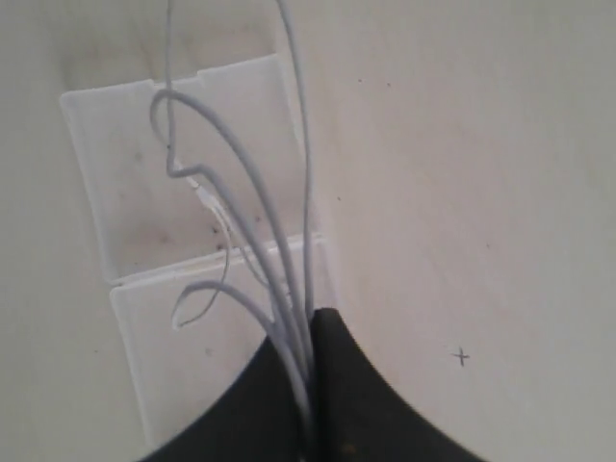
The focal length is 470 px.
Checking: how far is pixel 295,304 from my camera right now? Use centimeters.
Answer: Approx. 25.3 cm
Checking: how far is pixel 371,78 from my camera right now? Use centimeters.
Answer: Approx. 26.6 cm
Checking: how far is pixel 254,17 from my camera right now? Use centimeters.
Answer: Approx. 25.9 cm
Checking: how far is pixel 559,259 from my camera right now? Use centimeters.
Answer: Approx. 27.5 cm
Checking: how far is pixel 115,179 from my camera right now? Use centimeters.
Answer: Approx. 24.5 cm
